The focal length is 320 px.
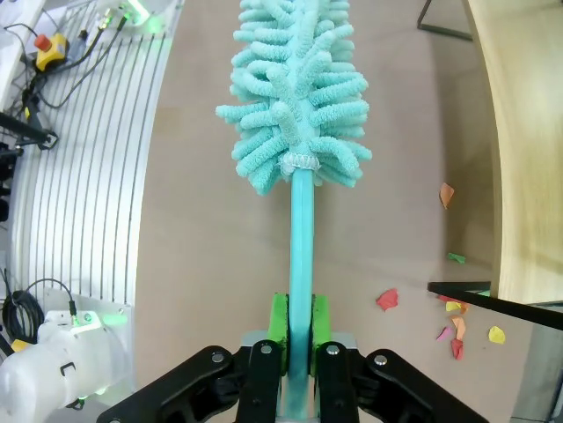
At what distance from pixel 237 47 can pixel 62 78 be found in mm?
532

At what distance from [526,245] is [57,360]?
2.055 ft

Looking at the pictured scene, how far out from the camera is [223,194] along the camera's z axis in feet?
1.34

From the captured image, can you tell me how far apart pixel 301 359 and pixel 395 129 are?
361mm

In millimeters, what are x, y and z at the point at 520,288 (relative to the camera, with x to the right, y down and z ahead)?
(209, 61, 215)

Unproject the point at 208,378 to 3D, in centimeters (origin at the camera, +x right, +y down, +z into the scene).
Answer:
(-2.2, 5.0, 8.9)

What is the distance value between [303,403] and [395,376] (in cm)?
4.7

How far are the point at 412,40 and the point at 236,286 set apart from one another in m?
0.45

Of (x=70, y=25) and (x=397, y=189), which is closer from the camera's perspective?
(x=397, y=189)

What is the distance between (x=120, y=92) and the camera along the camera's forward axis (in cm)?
59.5

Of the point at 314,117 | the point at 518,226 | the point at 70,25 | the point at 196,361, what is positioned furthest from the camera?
the point at 70,25

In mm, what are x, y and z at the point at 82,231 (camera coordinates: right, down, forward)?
(-415, 27, 574)

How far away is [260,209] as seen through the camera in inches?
15.91

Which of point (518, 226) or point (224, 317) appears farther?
point (224, 317)

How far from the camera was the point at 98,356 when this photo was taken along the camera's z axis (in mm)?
469

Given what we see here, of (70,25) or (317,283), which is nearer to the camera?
(317,283)

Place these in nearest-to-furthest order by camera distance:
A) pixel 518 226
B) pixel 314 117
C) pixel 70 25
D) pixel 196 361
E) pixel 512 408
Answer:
pixel 196 361 < pixel 314 117 < pixel 518 226 < pixel 512 408 < pixel 70 25

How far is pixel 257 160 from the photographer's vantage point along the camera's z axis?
13.4 cm

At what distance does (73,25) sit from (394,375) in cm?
100.6

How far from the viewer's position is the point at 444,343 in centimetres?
36.7

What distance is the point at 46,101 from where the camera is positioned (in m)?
0.61

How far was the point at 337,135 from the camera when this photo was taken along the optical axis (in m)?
0.14

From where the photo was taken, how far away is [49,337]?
42.8 cm
